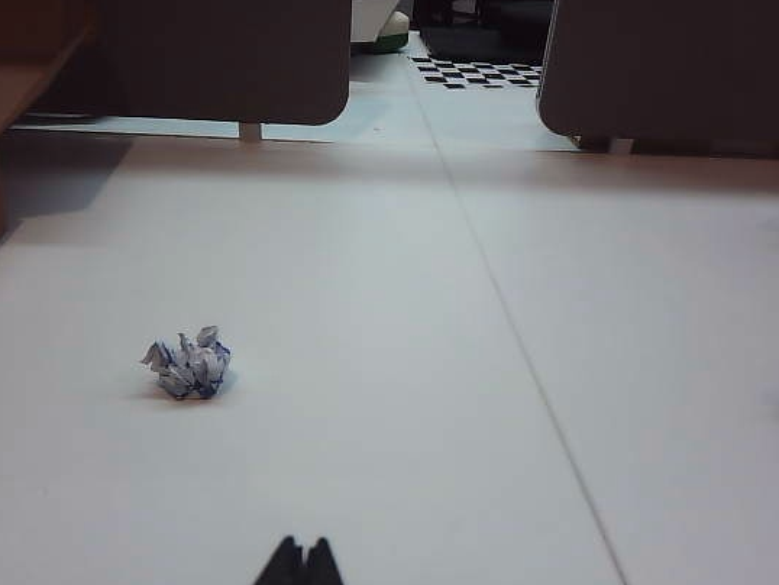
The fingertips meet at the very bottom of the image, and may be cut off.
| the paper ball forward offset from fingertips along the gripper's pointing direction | 0.208 metres |
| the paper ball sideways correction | Left by 0.089 metres |
